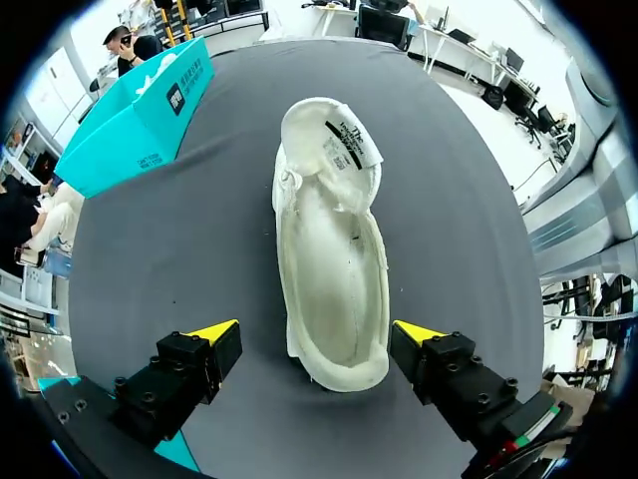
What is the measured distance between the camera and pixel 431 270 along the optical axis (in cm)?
23.6

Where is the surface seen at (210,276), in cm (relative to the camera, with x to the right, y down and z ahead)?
(-12.5, 3.8, 22.4)

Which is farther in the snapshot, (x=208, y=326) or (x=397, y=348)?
(x=208, y=326)

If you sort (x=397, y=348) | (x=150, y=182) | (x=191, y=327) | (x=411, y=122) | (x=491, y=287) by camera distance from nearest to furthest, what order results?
(x=397, y=348)
(x=191, y=327)
(x=491, y=287)
(x=150, y=182)
(x=411, y=122)

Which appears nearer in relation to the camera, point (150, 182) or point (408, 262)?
point (408, 262)

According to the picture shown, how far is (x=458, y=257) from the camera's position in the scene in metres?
0.243

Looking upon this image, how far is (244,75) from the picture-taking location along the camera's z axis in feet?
1.223

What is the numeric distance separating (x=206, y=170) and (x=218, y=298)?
0.623 ft

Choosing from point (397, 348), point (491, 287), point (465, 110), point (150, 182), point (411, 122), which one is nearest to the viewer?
point (397, 348)

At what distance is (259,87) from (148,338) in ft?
1.642

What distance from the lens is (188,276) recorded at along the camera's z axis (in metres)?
0.222

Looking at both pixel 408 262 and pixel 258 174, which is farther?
pixel 258 174

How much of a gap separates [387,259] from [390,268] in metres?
0.011

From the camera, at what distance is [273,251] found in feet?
0.776

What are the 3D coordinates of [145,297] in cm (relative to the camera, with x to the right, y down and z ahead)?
(-23.3, 7.2, 20.8)

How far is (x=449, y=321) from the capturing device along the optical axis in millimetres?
215

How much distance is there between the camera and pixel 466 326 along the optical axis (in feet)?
0.698

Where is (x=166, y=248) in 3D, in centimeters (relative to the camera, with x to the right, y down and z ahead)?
(-20.2, 0.6, 23.1)

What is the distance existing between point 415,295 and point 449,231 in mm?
110

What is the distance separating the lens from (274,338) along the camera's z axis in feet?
0.677

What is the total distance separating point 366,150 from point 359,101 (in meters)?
0.337

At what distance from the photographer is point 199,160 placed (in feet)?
0.913
